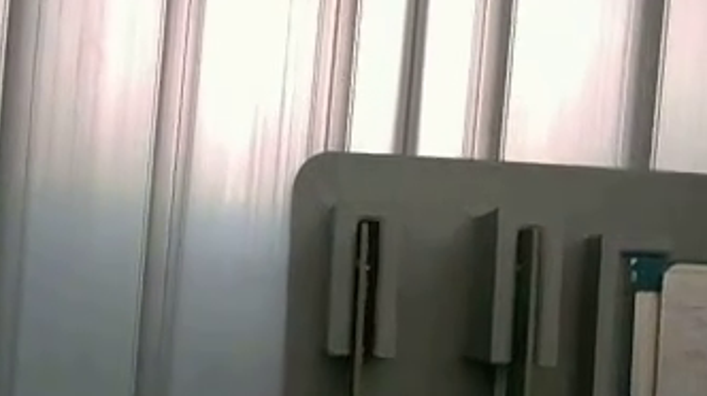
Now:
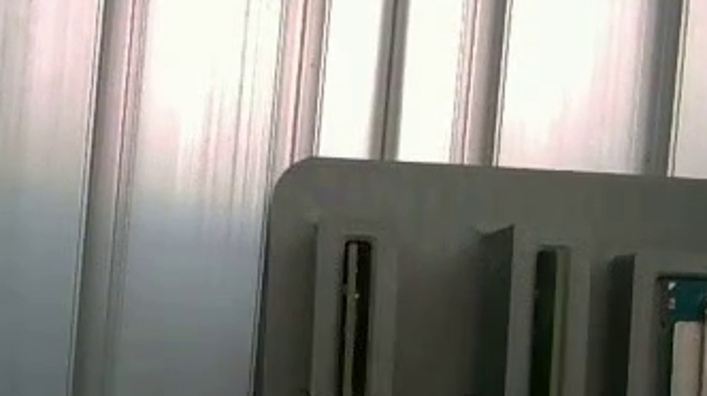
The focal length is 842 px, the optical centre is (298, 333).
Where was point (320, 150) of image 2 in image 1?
[347, 148]
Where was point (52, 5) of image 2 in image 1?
[121, 23]
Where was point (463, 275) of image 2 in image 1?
[466, 255]
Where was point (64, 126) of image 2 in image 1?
[130, 132]
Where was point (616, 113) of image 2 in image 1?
[599, 117]
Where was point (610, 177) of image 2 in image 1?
[582, 169]
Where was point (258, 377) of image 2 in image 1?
[294, 339]
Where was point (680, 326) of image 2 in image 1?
[640, 295]
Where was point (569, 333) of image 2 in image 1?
[551, 305]
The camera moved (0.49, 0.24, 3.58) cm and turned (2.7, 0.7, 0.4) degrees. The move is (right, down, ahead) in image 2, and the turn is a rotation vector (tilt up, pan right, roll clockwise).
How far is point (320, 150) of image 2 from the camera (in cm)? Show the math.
In image 1: (347, 148)
Lens distortion: small
Corrected for the turn = (347, 148) rotated by (-2.7, -0.7, -0.4) degrees = (335, 189)
Parallax in y = 189 − 150 = 39 px
Pixels from centre = 189 − 333 = -144 px
Depth = (focal length × move down − pixels from centre × move ahead) / parallax = (842 × 0.24 − (-144) × 3.58) / 39 = (202.08 − (-515.52)) / 39 = 717.6 / 39 = 18.4 cm
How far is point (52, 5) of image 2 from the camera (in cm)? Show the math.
In image 1: (121, 23)
Lens distortion: small
Corrected for the turn = (121, 23) rotated by (-2.7, -0.7, -0.4) degrees = (111, 68)
Parallax in y = 68 − 5 = 63 px
Pixels from centre = 68 − 333 = -265 px
Depth = (focal length × move down − pixels from centre × move ahead) / parallax = (842 × 0.24 − (-265) × 3.58) / 63 = (202.08 − (-948.7)) / 63 = 1150.78 / 63 = 18.3 cm
